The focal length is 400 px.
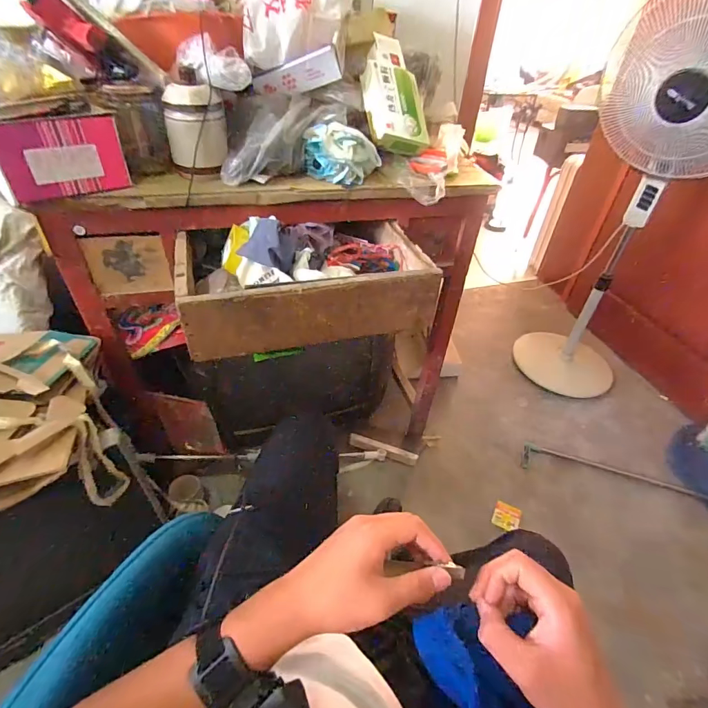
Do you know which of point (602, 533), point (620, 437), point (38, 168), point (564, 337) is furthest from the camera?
point (564, 337)

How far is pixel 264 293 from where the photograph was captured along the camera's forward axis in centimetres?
58.2

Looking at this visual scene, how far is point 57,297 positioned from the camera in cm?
91.0

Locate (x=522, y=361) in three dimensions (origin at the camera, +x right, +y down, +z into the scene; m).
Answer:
(0.681, 0.032, 1.603)

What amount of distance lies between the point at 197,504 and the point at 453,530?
0.68m

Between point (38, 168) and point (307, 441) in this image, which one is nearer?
point (38, 168)

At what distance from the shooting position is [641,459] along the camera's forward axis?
135.8cm

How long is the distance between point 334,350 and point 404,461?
40.3 cm

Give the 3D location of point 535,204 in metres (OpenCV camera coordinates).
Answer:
(1.106, -0.912, 2.416)

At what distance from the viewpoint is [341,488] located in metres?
1.16

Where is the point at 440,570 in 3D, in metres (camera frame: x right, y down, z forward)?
(0.071, 0.177, 0.324)

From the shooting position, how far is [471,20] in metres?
1.02

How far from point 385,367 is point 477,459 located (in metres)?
0.40

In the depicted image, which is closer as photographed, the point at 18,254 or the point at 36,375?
the point at 36,375

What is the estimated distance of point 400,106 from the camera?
29.34 inches

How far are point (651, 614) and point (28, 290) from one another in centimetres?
160.7

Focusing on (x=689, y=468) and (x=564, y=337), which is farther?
(x=564, y=337)

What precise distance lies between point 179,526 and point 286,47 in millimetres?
786

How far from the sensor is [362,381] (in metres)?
1.25

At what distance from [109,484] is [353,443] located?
70.4 centimetres

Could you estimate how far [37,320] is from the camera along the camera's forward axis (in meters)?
0.88

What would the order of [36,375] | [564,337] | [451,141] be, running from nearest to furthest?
[36,375]
[451,141]
[564,337]

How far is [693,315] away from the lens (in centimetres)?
138.7
